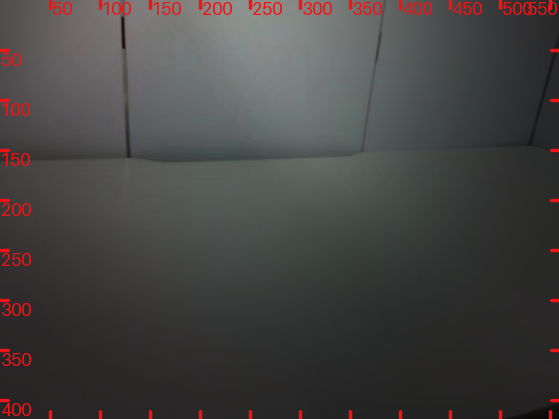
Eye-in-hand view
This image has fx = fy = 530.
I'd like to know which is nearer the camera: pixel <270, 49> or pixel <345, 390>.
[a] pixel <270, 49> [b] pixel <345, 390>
[b]
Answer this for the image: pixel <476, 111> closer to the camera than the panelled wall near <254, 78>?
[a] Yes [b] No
[b]
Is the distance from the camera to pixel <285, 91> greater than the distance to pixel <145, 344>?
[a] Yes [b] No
[a]
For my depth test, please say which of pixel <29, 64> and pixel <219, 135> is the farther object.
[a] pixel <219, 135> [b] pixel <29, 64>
[a]
